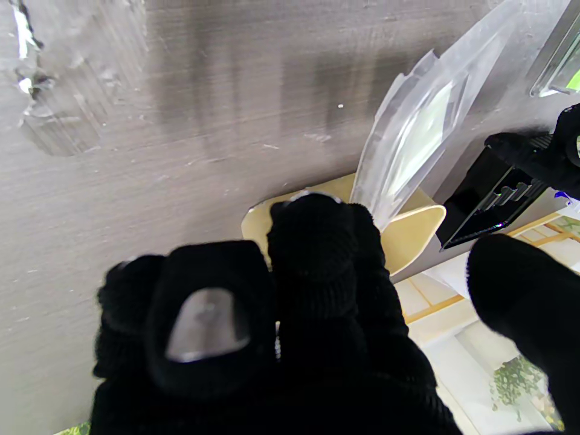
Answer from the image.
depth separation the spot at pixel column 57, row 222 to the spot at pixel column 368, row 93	31 millimeters
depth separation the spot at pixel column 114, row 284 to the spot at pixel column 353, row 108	131 millimeters
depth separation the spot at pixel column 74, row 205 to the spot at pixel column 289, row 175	59 millimeters
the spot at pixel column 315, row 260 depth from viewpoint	85 millimeters
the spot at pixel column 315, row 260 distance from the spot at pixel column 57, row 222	169 millimeters
